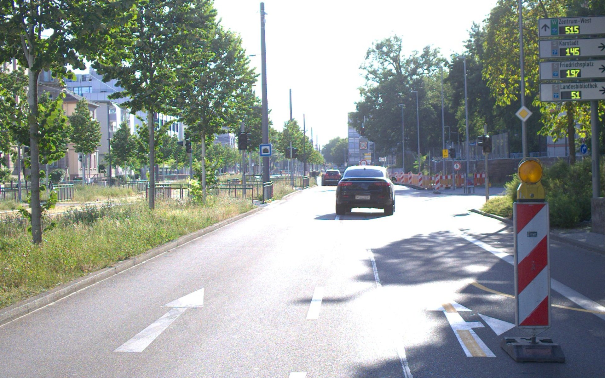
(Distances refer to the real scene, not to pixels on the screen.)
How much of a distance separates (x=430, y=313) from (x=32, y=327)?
4.24 metres

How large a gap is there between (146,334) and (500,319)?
380 centimetres

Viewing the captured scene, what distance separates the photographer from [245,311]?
11992 mm

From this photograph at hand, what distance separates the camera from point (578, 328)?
35.7 feet

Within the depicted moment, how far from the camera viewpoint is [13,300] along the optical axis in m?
11.8

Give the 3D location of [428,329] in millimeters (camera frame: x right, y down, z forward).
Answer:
(1267, 1420, 10696)

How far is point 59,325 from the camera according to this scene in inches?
426

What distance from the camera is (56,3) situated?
16454 mm

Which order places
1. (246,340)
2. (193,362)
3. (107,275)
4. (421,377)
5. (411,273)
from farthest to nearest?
(411,273) → (107,275) → (246,340) → (193,362) → (421,377)

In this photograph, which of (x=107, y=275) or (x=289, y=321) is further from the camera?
(x=107, y=275)

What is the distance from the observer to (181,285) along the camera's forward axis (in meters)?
14.5

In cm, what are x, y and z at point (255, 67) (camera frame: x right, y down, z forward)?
(-152, -393, 3635)

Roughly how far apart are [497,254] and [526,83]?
19.5 m

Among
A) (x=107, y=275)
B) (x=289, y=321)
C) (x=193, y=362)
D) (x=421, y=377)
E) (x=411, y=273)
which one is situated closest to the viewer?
(x=421, y=377)

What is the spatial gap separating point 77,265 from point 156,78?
1232 centimetres

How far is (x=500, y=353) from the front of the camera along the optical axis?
30.5 feet

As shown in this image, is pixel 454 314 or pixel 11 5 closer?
pixel 454 314

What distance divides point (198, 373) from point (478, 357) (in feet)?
7.99

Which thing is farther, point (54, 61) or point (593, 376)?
point (54, 61)

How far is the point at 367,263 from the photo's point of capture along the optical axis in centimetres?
1807

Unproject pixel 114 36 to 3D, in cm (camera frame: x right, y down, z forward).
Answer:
(-280, -222, 1621)

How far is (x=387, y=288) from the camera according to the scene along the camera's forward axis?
1445 cm

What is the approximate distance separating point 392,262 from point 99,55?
19.6 feet
